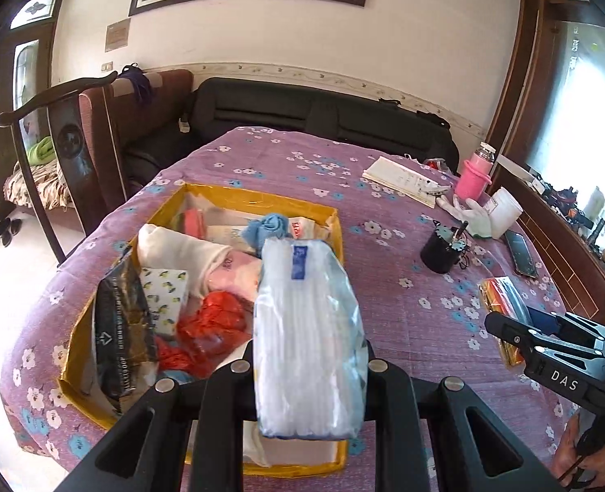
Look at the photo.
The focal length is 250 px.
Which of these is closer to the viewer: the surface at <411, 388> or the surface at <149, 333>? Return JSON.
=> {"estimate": "surface at <411, 388>"}
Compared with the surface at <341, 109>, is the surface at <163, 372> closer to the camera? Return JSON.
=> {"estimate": true}
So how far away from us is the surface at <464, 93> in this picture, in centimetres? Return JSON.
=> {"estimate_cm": 135.1}
